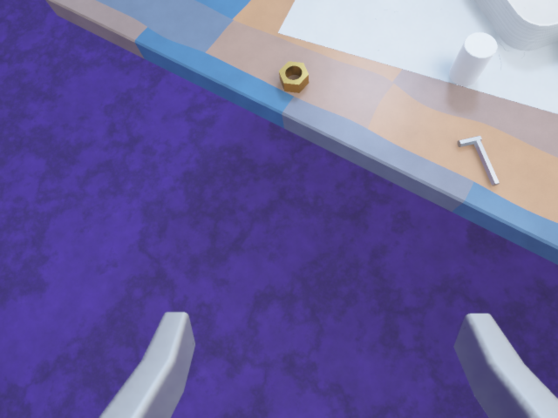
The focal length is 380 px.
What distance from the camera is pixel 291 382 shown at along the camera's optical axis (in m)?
0.960

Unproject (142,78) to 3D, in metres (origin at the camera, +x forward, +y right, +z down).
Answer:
(1.299, -0.463, -0.442)

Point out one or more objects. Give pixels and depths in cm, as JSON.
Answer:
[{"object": "hex key", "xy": [482, 157], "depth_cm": 33.7}, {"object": "nut", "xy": [294, 70], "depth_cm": 38.1}, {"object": "cylinder", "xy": [472, 58], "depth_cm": 33.3}]

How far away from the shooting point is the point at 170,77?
1.292 metres

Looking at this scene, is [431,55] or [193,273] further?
[193,273]

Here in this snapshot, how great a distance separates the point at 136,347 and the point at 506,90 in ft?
3.303

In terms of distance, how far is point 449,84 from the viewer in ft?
1.210

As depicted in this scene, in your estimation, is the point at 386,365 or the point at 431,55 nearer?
the point at 431,55

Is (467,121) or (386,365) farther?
(386,365)

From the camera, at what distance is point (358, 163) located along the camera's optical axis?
0.375m

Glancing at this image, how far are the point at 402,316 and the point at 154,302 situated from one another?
663mm

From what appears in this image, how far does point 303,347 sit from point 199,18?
81.3cm

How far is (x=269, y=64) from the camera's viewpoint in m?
0.393

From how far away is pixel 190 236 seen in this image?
3.626ft

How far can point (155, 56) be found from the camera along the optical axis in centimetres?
42.0

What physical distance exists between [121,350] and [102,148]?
623 millimetres

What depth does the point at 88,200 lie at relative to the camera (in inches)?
45.98

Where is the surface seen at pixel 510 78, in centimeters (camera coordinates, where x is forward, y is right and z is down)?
(36.5, 22.1, -12.4)
